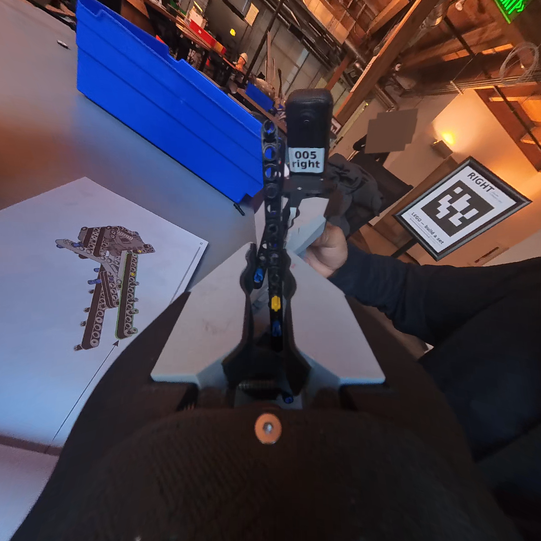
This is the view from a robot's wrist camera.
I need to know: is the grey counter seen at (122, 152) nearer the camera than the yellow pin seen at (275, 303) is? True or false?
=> False.
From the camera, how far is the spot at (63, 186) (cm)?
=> 19.5 cm.
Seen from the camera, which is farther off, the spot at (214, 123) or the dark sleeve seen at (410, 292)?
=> The dark sleeve seen at (410, 292).
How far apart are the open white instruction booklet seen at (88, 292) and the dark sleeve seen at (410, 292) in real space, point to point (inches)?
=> 16.4 in.
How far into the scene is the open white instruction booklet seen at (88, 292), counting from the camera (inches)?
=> 5.8 in.
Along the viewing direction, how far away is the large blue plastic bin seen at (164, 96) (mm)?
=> 301 mm.
